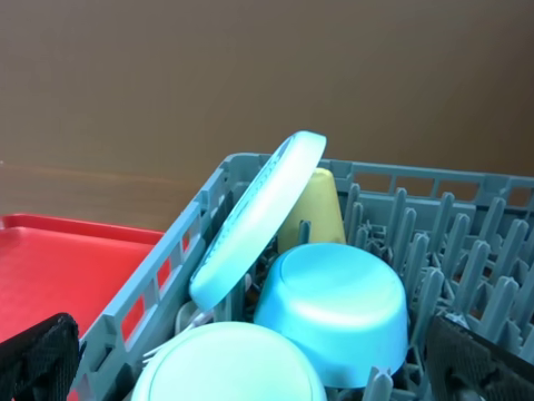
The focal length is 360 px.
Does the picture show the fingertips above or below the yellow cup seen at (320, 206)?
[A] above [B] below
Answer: B
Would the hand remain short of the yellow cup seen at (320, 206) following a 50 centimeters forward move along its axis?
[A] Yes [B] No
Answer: B
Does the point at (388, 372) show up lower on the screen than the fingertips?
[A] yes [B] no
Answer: A
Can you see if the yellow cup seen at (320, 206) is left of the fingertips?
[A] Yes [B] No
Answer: B
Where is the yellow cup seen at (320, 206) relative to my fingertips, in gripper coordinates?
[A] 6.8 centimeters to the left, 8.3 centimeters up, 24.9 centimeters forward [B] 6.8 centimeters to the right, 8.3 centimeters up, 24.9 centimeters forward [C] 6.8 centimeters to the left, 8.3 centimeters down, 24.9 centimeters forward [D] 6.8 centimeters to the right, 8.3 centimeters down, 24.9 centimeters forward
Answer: D
